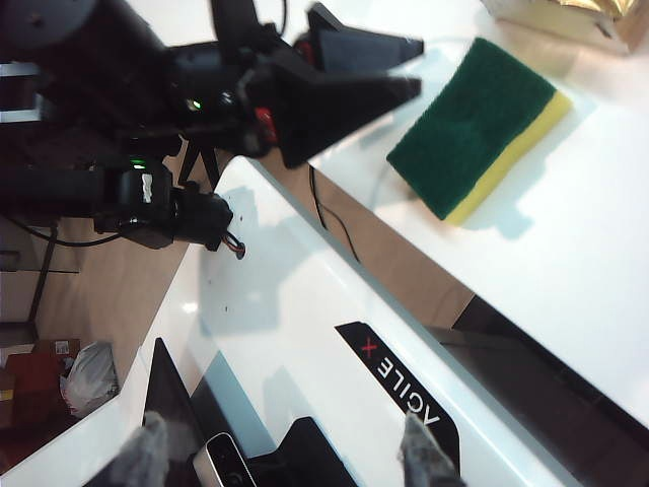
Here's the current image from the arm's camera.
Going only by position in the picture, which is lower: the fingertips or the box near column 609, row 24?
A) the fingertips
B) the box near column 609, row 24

A

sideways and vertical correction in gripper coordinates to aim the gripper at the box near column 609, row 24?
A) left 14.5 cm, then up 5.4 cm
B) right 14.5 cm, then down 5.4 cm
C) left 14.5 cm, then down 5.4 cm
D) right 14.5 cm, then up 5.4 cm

D

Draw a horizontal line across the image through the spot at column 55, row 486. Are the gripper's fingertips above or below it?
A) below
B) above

B

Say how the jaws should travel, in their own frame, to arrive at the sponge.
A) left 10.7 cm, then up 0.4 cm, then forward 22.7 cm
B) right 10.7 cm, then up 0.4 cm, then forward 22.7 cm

B

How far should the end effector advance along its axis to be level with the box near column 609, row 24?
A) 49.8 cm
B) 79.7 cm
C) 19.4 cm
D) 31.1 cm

C

